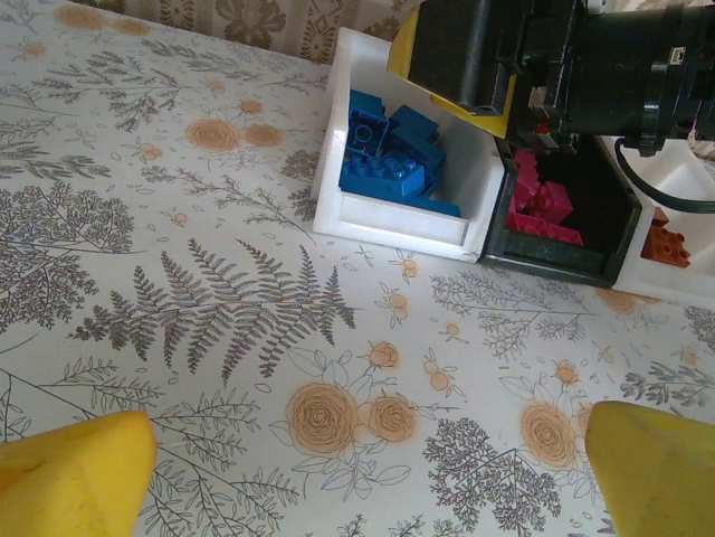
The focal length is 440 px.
closer to camera (the black bin at pixel [547, 261] vs the floral table at pixel [225, 337]): the floral table
closer: the point at [215, 448] or the point at [46, 227]: the point at [215, 448]
the point at [554, 40] vs the point at [400, 158] closest: the point at [554, 40]
